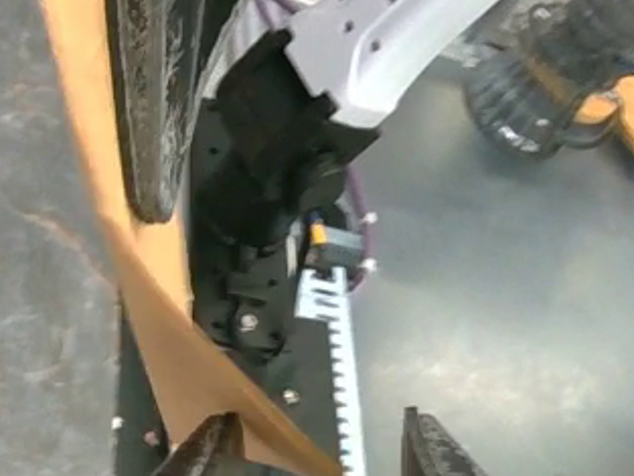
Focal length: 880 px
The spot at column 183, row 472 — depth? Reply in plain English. The camera's distance to the spot at column 183, row 472 comes out to 111 mm.
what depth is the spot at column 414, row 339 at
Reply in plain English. From the viewpoint of this photo, the spot at column 414, row 339 is 630 mm away.
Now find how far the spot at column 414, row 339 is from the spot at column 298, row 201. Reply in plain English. Measured in 3D, the distance from the spot at column 298, row 201 to the spot at column 414, row 339 is 171 mm.
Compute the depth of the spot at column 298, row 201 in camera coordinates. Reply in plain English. The depth of the spot at column 298, row 201 is 511 mm.
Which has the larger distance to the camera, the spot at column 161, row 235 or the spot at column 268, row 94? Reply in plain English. Between the spot at column 161, row 235 and the spot at column 268, row 94, the greater distance from the camera belongs to the spot at column 268, row 94.
